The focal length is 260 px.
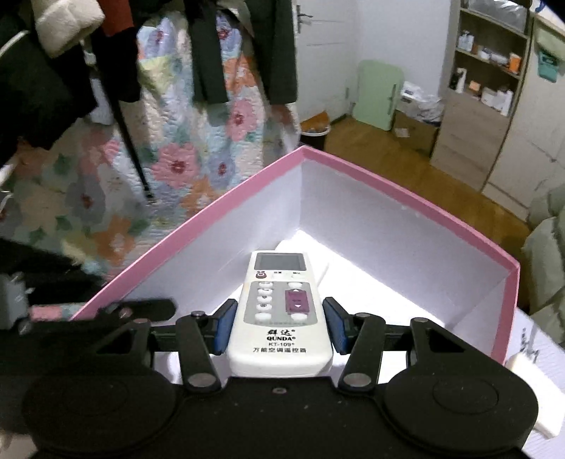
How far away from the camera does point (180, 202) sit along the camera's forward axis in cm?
80.0

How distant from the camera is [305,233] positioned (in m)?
0.284

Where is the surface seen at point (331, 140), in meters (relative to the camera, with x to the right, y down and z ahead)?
(0.387, -0.771, 1.806)

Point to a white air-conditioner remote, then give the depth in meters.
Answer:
(279, 311), 0.124 meters

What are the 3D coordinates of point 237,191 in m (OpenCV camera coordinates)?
(-0.028, -0.037, 0.178)

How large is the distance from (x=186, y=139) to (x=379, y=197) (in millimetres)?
651

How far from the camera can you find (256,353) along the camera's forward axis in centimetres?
9.9

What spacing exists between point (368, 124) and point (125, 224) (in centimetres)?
204.4

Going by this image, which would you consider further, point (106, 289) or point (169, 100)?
point (169, 100)

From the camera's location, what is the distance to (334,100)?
1838mm

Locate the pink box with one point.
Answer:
[509, 282]

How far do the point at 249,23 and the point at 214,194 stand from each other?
61.1cm

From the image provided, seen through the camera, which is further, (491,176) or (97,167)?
(491,176)

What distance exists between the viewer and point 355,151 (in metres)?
1.701

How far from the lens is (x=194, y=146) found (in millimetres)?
725

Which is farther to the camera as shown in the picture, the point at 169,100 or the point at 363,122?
the point at 363,122

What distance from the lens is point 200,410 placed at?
0.154 feet

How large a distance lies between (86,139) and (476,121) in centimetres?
193.1

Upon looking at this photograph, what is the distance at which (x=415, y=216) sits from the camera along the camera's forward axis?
0.568 ft
